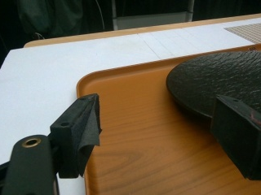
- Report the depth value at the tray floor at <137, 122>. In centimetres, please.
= 20.3
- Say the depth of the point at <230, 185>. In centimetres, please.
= 14.2
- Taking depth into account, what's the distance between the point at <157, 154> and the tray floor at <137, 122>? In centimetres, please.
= 4.6
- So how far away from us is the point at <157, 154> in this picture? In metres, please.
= 0.170
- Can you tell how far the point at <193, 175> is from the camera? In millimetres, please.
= 150
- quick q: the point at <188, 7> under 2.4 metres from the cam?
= Yes.
